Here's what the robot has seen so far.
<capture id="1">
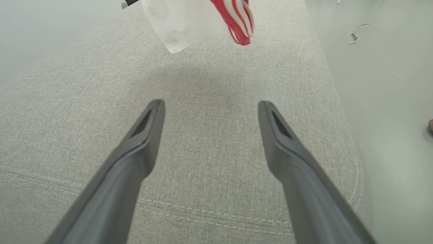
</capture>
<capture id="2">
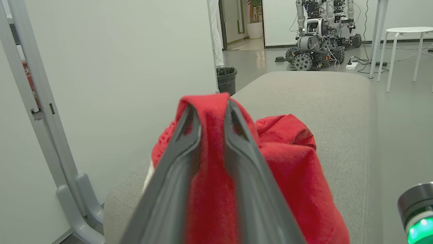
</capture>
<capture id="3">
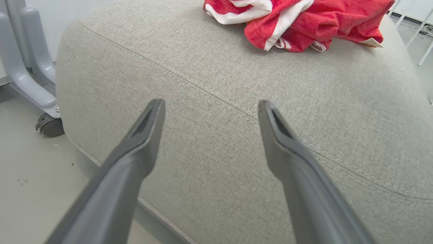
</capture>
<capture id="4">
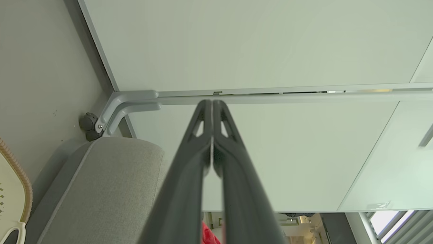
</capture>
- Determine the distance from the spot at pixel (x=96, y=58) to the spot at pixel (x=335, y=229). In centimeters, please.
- about 447.4 cm
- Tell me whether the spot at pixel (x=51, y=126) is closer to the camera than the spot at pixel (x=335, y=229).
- yes
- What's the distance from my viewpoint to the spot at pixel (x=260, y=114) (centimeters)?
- about 101.4 cm
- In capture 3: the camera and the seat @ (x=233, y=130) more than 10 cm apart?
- yes
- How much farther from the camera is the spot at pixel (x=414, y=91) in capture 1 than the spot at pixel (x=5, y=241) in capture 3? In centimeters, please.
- 48.7 cm
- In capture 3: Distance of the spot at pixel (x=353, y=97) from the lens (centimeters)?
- about 25.3 cm
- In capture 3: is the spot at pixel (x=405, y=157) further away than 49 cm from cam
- no
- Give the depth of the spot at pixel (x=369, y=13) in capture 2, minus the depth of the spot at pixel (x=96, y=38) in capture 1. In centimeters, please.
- 266.9 cm
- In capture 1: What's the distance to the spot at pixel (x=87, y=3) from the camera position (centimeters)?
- about 86.2 cm
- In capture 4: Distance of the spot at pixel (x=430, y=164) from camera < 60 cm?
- no
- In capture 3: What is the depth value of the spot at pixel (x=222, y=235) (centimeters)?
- about 28.2 cm
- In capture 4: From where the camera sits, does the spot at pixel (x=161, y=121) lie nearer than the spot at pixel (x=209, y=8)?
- no
